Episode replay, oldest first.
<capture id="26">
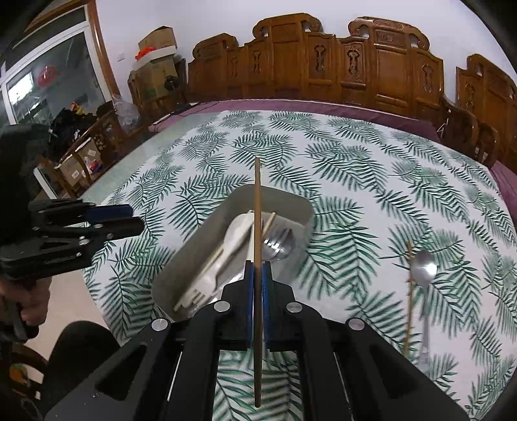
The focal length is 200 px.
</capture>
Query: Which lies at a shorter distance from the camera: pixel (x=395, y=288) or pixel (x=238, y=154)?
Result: Pixel (x=395, y=288).
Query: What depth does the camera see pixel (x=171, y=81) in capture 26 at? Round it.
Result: 140 centimetres.
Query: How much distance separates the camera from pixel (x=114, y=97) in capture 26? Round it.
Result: 140 centimetres.
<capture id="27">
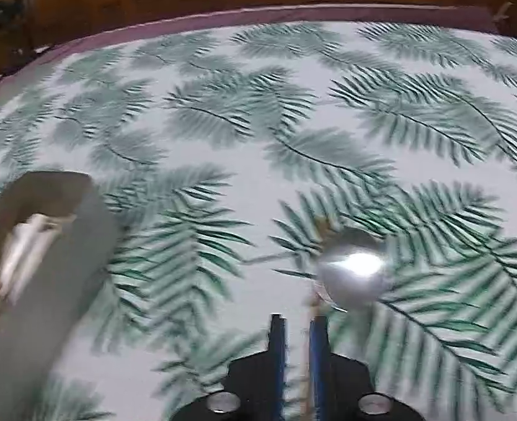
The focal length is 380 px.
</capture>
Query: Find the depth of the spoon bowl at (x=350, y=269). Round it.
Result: 20 centimetres.
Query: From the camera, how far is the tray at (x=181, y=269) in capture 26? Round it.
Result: 23 centimetres.
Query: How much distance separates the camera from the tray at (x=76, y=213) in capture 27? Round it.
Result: 23 centimetres.
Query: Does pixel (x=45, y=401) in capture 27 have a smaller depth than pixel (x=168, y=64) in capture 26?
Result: Yep.
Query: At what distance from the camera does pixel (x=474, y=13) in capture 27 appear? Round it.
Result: 89 centimetres.
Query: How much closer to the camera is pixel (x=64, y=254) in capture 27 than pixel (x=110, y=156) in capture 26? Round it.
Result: 73 centimetres.
